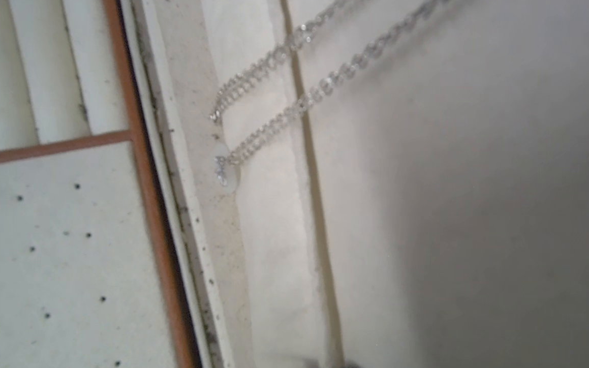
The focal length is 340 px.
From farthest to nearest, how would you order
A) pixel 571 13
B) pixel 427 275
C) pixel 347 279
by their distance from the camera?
pixel 347 279
pixel 427 275
pixel 571 13

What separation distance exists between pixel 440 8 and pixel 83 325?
0.123 metres

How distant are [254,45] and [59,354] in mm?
102

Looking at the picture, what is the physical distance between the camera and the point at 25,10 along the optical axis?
4.35 inches

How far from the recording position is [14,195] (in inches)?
4.22

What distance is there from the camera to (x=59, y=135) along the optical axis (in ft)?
0.366

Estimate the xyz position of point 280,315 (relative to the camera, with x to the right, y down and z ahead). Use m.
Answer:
(-0.004, 0.036, 0.102)

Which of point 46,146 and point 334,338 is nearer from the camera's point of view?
point 334,338

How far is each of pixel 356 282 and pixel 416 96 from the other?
0.140ft

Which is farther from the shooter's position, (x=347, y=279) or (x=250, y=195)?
(x=250, y=195)

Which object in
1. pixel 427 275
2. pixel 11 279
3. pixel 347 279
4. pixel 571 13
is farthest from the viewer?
pixel 11 279

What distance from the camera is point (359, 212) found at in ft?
0.255

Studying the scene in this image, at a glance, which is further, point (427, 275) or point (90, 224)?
point (90, 224)

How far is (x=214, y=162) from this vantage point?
119 mm

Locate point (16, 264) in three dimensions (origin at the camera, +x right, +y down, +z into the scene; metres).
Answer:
(-0.080, 0.022, 0.106)

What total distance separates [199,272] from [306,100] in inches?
2.58

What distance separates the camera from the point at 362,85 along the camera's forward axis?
0.073 m

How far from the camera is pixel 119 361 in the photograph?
110mm

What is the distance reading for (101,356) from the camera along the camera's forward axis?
109 mm

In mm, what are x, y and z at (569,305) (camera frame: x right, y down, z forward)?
(39, 16, 45)

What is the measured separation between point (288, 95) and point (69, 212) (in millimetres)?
76

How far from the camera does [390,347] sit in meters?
0.074

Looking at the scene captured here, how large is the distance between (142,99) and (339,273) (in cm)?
8.4
